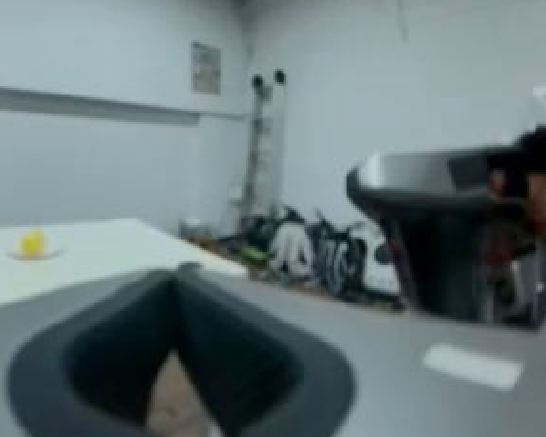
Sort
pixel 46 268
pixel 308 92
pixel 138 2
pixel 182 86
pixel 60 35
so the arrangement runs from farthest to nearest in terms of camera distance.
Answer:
pixel 308 92, pixel 182 86, pixel 138 2, pixel 60 35, pixel 46 268

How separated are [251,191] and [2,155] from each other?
257.6cm

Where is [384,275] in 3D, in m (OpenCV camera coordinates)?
(0.785, 0.415, 2.181)

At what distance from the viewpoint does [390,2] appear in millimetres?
2230

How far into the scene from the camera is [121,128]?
2130 millimetres

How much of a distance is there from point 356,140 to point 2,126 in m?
2.999

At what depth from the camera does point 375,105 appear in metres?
2.582

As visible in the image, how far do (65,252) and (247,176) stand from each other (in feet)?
9.253

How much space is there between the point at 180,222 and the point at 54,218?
1.286 metres

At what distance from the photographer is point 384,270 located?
2179mm

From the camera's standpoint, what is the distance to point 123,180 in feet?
7.443

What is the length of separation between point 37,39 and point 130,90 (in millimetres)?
904

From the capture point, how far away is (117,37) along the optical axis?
1.812 m

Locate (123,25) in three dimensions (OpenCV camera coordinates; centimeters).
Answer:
(-119.9, -161.8, 182.5)

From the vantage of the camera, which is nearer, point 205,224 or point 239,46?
point 205,224

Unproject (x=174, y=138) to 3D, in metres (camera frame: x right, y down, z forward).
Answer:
(-0.934, -0.761, 2.621)

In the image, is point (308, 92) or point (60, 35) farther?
point (308, 92)

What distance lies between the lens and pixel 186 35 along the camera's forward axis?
2394mm

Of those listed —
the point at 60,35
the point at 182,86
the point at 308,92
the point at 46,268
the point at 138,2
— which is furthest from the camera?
the point at 308,92

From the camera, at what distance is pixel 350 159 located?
9.236ft

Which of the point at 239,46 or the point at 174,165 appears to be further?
the point at 239,46

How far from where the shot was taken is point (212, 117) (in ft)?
9.612

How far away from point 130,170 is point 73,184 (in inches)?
21.27
